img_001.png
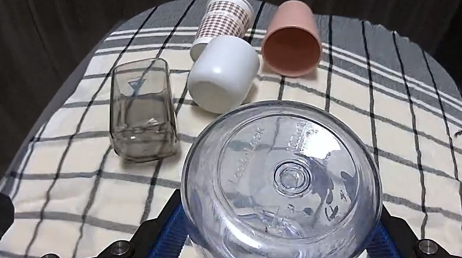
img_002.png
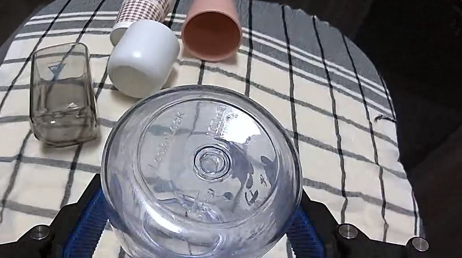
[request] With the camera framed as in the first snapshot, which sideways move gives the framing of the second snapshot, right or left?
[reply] right
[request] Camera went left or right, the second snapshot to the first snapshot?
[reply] left
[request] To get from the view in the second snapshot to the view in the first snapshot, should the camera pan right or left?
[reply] left
